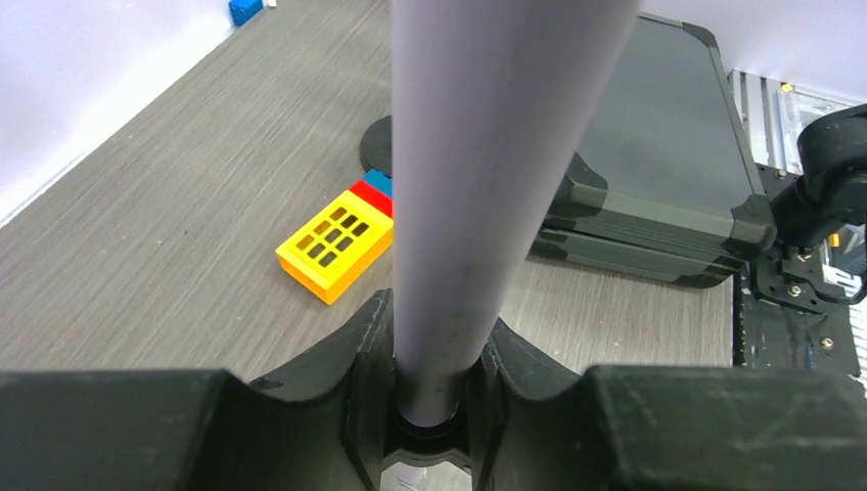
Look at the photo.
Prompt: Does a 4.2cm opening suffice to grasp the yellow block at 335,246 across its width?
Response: no

